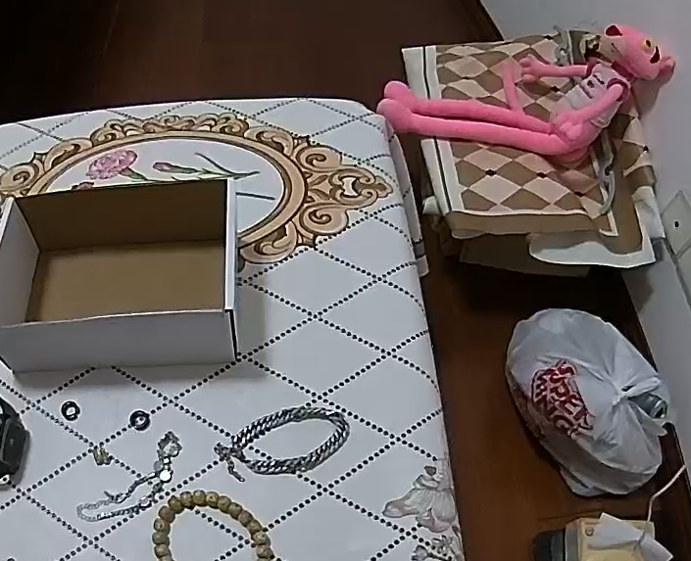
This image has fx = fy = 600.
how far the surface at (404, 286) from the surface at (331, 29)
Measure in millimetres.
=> ~1231 mm
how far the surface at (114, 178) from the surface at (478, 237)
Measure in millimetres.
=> ~545 mm
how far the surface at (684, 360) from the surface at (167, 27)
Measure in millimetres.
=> ~1411 mm
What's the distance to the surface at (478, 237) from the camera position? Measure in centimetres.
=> ~88.8 cm
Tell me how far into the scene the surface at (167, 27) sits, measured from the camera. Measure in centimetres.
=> ~146.5 cm
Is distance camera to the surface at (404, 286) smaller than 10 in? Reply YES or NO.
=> NO
